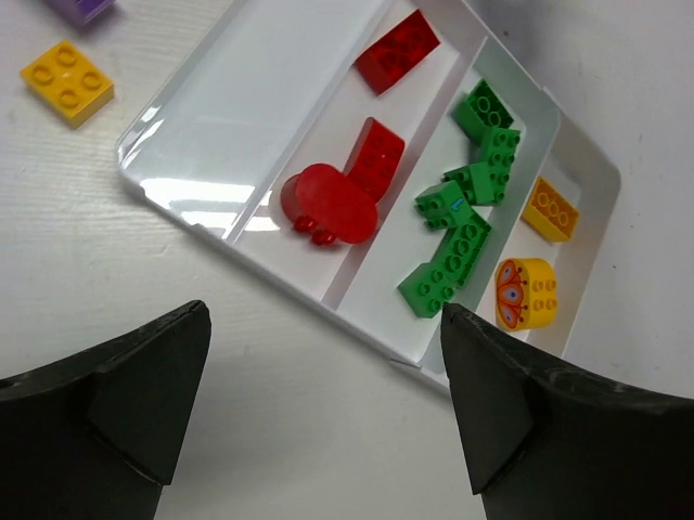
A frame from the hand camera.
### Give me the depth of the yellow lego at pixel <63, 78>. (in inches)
It's 9.0in away.

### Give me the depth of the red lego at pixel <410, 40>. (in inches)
It's 12.8in away.

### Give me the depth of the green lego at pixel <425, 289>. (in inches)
It's 12.8in away.

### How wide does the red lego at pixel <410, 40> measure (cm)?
That'd be about 3.1cm.

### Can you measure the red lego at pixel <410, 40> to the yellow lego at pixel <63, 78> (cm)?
Somewhere around 23.7cm.

